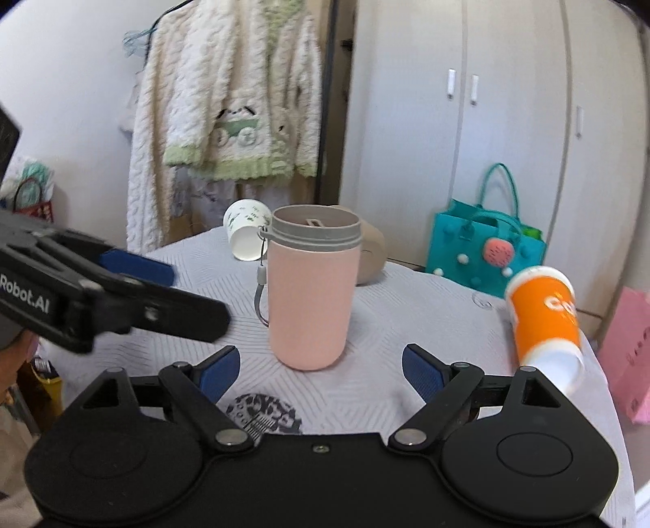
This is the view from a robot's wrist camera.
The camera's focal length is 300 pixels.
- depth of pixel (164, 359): 20.6 cm
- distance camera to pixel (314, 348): 20.6 cm
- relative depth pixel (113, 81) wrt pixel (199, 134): 30.8 cm
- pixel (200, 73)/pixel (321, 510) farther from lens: pixel (200, 73)
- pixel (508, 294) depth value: 29.6 cm
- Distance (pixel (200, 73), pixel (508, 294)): 73.4 cm
